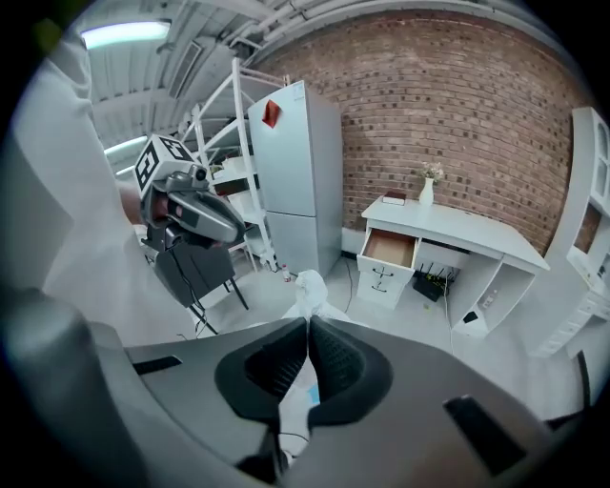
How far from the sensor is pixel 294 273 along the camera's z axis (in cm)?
151.5

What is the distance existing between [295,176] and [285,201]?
23.1 centimetres

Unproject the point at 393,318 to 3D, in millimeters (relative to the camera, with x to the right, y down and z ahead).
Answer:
(714, 607, 1015)

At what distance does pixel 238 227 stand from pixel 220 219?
2.7 centimetres

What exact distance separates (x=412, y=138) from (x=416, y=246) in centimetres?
93.0

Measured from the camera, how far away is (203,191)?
207 millimetres

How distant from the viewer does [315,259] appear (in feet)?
4.103

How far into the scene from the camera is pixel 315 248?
1185mm

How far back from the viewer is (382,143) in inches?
40.86

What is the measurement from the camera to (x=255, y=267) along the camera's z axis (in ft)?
5.352

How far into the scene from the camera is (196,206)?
16.1 cm

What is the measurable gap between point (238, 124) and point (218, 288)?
1613 mm

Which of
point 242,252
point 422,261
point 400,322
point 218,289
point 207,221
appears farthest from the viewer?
point 242,252

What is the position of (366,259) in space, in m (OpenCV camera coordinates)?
(0.339, 0.081, 0.782)

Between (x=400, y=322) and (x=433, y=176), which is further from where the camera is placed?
(x=400, y=322)

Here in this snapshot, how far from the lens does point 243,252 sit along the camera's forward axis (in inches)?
80.52

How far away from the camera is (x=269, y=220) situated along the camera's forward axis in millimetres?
1345

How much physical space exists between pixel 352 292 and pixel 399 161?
128.0 centimetres

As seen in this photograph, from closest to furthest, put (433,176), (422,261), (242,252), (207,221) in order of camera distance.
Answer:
(207,221) < (433,176) < (422,261) < (242,252)

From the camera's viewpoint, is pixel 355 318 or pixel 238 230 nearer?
pixel 238 230

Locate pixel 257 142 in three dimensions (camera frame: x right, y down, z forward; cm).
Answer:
(-39.1, -82.4, 97.9)

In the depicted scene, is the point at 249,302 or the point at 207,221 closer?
the point at 207,221

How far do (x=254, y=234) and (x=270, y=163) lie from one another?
1.039 m
